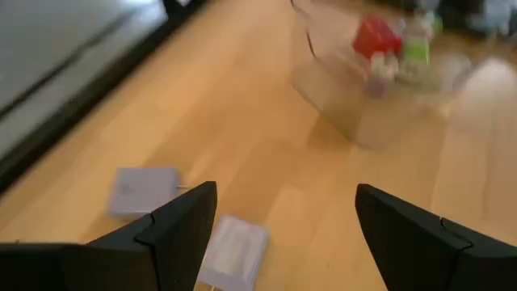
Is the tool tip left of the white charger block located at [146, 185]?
no
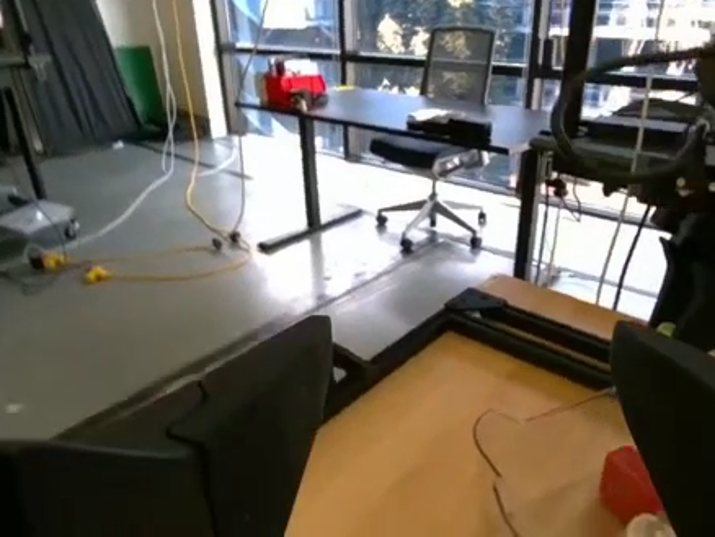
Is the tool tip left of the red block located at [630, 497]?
yes
